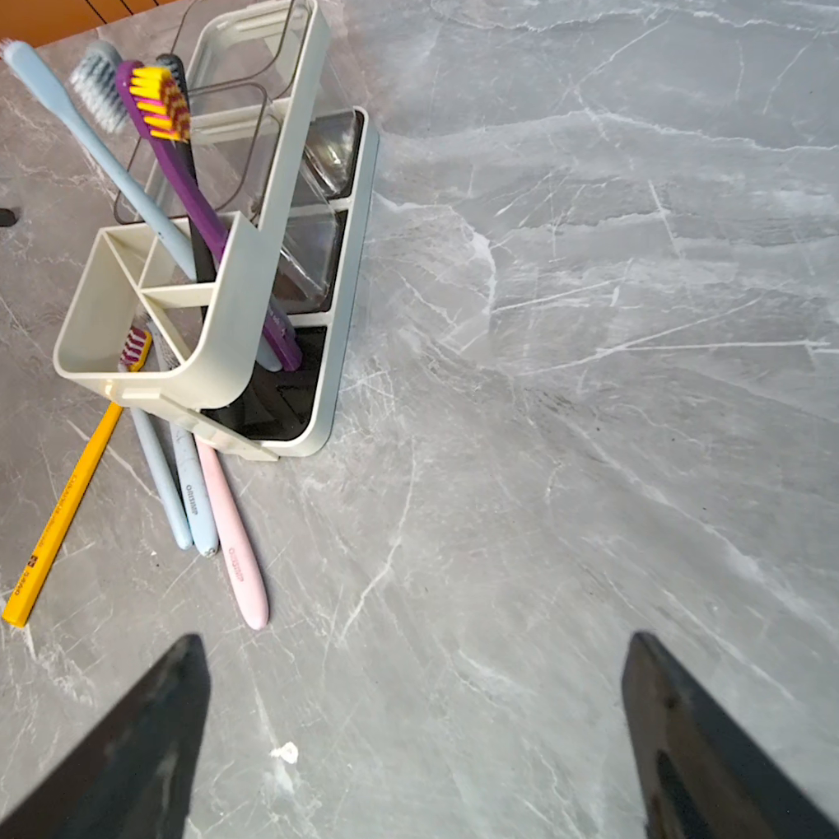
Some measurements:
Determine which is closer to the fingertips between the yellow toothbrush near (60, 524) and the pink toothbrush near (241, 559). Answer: the pink toothbrush
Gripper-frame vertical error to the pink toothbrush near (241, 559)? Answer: down 13.5 cm
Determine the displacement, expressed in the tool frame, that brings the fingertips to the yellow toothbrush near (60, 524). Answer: left 22.1 cm, down 15.6 cm and forward 19.6 cm
